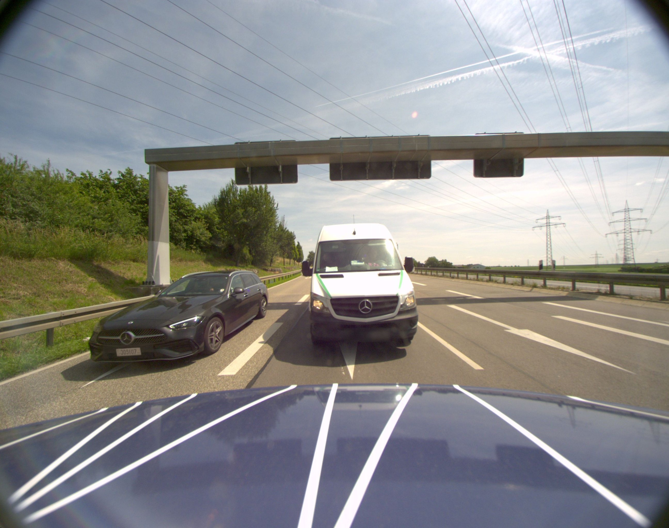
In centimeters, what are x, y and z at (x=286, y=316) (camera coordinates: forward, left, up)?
(777, 164, -166)

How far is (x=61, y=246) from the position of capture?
9.03 m

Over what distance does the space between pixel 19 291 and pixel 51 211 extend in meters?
4.41

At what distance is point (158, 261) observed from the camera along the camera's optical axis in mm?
10178

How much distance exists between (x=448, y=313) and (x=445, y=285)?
938 centimetres

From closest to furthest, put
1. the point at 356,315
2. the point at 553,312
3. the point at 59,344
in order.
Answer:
the point at 356,315 < the point at 59,344 < the point at 553,312

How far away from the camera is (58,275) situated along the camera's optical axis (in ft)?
26.6

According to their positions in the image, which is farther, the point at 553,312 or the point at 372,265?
the point at 553,312

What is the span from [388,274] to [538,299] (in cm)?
841

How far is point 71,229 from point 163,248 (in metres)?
3.84

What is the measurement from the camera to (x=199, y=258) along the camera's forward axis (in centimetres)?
1797

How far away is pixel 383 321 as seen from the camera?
377 centimetres

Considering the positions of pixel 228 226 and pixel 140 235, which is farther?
pixel 228 226

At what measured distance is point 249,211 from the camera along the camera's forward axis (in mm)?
20681

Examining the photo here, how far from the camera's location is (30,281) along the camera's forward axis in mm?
7159

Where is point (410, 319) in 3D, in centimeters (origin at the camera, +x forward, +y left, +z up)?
(385, -122, -86)

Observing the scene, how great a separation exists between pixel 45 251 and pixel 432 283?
65.4ft

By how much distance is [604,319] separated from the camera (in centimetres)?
615

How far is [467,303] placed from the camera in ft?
29.8

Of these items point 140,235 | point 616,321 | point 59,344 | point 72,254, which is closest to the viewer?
point 59,344

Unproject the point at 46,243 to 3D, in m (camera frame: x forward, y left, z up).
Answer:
(8.57, 10.54, 0.84)

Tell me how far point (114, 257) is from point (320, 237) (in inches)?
448

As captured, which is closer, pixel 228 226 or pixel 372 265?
pixel 372 265
